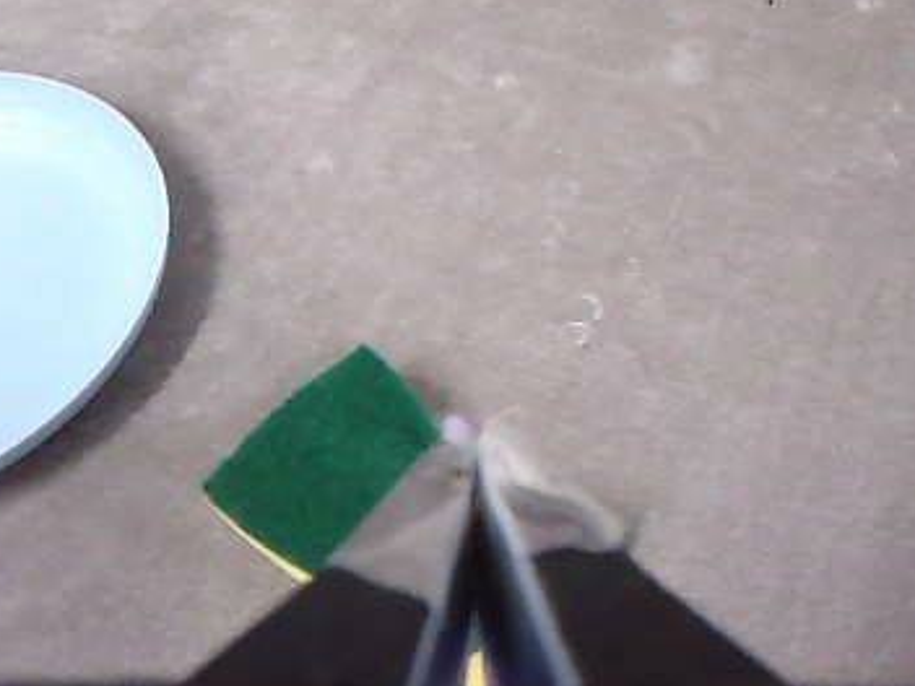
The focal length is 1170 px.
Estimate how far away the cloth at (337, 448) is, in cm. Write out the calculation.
Physical span: about 6.6 cm
Edges: (248, 538), (406, 380)
Span in the image = sqrt((406 - 248)^2 + (538 - 380)^2) = 223 px
Distance from the camera = focal length * physical span / span in the image = 1170 * 6.6 / 223 = 34.6 cm
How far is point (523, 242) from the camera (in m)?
0.441
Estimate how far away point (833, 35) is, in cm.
50.1
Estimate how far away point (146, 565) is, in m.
0.370
